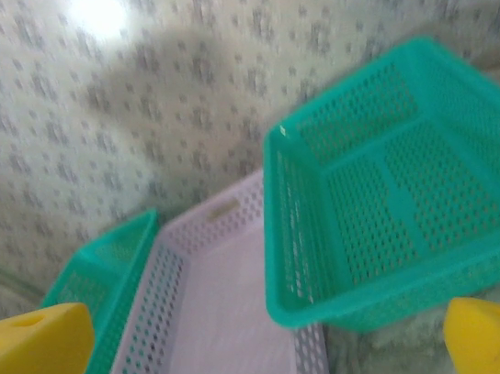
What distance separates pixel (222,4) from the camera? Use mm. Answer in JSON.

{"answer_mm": 504}

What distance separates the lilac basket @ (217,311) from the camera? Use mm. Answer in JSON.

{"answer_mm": 509}

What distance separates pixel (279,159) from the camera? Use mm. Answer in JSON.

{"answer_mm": 514}

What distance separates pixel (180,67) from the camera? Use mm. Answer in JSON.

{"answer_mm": 563}

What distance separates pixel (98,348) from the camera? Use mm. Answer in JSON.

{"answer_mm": 459}

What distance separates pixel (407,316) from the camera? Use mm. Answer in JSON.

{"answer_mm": 335}

